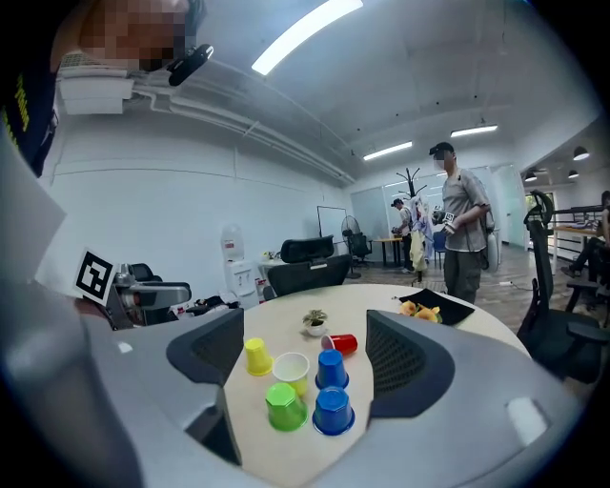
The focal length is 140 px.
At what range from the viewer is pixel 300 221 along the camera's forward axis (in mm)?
3056

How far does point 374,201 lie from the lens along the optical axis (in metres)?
4.230

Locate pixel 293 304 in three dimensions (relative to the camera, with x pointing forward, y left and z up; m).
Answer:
(0.671, 0.053, -0.315)

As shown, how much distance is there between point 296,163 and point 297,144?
868mm

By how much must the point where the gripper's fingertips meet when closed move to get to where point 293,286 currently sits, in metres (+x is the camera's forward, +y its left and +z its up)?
(0.698, 0.055, -0.211)

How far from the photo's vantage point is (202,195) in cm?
166.1

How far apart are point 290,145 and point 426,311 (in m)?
2.932

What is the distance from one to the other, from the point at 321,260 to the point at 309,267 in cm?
7.3

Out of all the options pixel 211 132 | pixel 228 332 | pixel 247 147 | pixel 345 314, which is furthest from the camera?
pixel 247 147

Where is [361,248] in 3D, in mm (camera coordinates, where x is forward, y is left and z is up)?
(3930, -1653, -217)

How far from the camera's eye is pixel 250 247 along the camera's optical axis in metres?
2.125

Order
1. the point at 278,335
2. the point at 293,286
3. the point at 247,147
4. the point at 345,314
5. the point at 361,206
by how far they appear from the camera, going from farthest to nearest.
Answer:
1. the point at 361,206
2. the point at 247,147
3. the point at 293,286
4. the point at 345,314
5. the point at 278,335

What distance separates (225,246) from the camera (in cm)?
173.4

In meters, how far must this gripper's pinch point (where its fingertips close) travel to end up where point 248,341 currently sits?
0.313

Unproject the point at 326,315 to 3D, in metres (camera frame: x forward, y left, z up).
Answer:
(0.415, -0.070, -0.235)

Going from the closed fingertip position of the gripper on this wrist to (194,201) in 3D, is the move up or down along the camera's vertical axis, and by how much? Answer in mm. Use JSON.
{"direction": "up", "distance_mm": 565}

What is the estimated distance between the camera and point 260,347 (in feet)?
0.945

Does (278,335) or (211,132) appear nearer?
(278,335)

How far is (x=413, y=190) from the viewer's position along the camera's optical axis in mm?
1454

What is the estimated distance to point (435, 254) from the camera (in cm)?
289.6

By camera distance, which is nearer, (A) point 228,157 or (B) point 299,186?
(A) point 228,157

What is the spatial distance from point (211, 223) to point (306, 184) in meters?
2.396

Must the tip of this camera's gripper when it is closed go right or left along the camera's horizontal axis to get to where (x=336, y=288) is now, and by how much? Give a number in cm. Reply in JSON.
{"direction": "right", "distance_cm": 20.2}

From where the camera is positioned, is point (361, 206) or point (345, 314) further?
point (361, 206)

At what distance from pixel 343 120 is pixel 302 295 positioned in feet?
12.793

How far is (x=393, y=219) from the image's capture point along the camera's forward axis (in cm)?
388.1

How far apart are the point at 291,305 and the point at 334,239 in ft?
9.435
